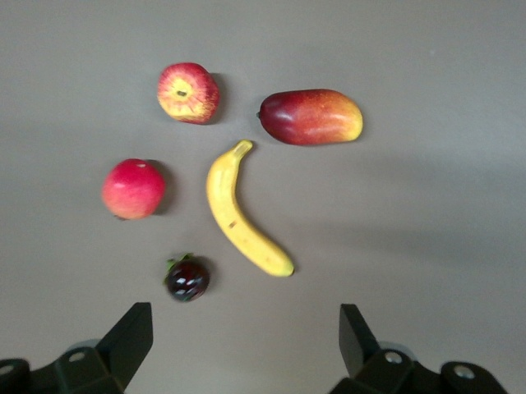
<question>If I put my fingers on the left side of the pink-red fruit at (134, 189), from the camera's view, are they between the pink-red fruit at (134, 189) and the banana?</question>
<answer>no</answer>
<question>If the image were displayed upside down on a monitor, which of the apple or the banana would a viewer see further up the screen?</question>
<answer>the banana</answer>
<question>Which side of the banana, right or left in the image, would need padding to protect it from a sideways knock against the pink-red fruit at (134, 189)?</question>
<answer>left</answer>
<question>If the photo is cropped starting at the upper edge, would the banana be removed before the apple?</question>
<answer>no</answer>
